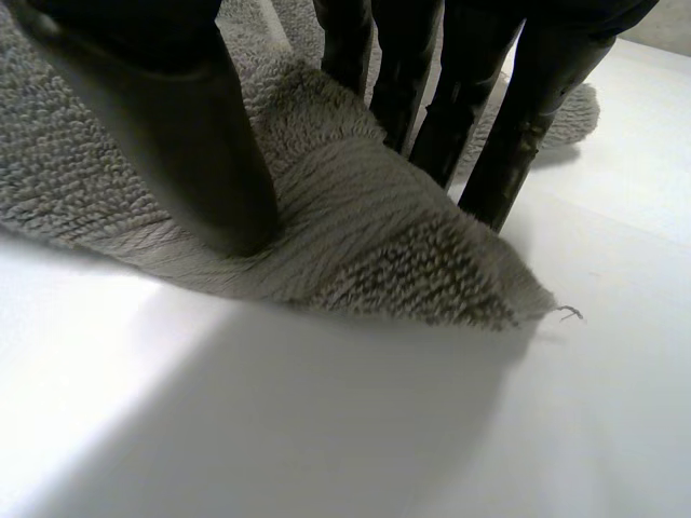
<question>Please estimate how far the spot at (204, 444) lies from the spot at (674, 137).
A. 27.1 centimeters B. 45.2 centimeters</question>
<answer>B.</answer>
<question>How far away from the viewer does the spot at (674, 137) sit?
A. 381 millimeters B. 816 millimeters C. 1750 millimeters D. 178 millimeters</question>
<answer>A.</answer>
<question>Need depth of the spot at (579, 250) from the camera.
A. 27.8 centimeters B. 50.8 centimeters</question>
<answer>A.</answer>
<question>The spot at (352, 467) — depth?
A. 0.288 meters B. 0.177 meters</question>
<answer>B.</answer>
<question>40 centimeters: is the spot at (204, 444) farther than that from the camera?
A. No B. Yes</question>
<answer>A.</answer>
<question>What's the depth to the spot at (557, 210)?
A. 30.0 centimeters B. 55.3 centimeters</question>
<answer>A.</answer>
